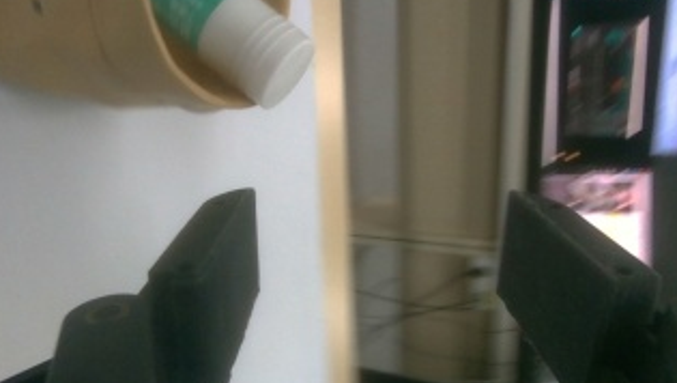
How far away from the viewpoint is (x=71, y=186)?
0.576 feet

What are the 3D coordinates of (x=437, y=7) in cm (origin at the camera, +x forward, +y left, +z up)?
(146.6, -31.1, 57.8)

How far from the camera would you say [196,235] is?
8.2cm

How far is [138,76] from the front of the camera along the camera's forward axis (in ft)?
0.406

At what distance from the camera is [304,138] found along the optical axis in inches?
13.20

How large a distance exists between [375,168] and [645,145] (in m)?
1.000

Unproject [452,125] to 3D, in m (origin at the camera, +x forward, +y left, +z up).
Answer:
(1.529, -0.372, 0.214)

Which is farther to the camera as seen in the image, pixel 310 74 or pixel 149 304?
pixel 310 74

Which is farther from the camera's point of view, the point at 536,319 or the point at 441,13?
the point at 441,13

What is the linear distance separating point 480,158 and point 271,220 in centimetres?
131.3

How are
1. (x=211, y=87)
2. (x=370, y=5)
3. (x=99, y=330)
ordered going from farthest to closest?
(x=370, y=5), (x=211, y=87), (x=99, y=330)

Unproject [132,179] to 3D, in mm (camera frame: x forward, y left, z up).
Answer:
(200, 89, 5)

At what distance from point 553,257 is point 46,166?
0.167 m

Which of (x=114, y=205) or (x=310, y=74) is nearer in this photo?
(x=114, y=205)

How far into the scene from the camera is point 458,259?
1.597 metres

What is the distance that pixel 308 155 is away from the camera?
341mm

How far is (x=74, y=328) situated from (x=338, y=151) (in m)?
0.377

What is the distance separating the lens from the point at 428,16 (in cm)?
148.2

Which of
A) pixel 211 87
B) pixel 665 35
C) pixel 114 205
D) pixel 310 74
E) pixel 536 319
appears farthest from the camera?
pixel 665 35

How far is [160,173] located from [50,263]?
6.1cm

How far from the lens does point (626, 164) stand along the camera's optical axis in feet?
5.200

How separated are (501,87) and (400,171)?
426 mm

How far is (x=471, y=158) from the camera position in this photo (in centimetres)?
152.2
